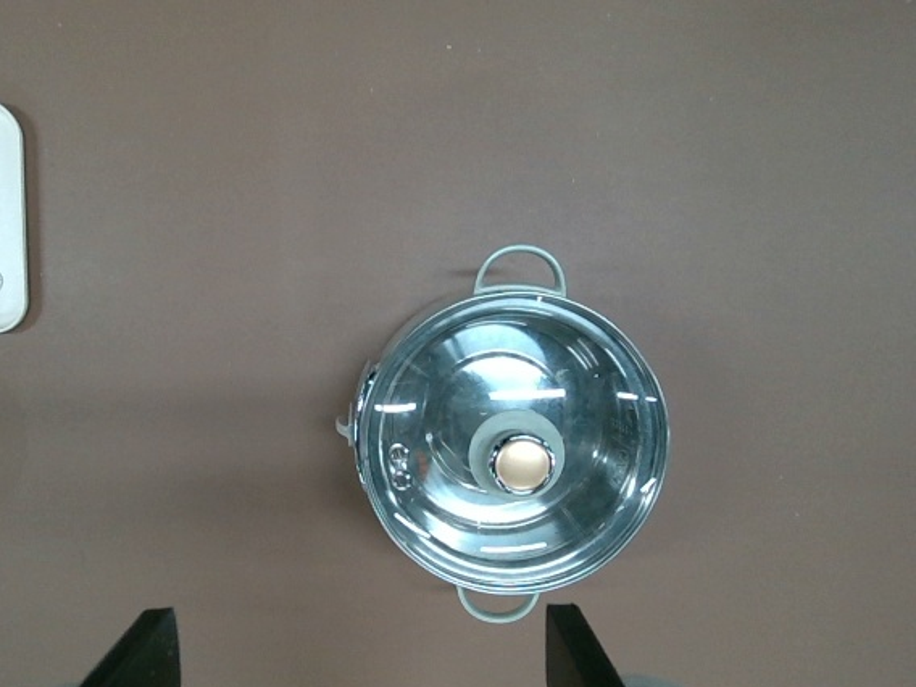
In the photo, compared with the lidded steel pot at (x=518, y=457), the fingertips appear lower.
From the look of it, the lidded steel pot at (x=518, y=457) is 43.5 centimeters from the camera.
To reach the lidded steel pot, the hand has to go right.
